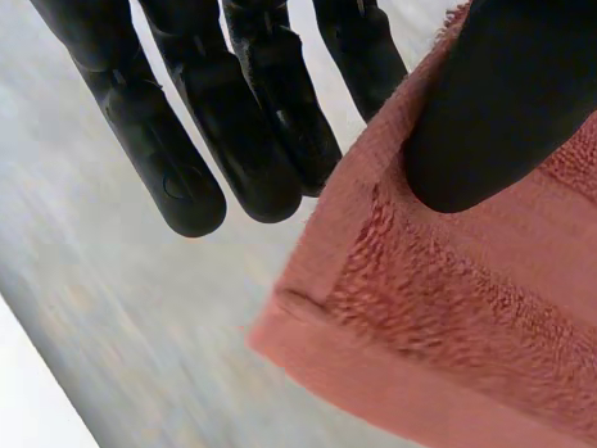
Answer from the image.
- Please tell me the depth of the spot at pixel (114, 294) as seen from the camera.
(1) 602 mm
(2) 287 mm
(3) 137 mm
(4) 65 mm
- (1)
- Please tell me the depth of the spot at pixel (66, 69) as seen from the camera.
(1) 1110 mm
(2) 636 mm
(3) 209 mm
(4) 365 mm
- (2)
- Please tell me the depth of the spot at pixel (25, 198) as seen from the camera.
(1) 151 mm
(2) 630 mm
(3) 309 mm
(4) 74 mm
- (2)
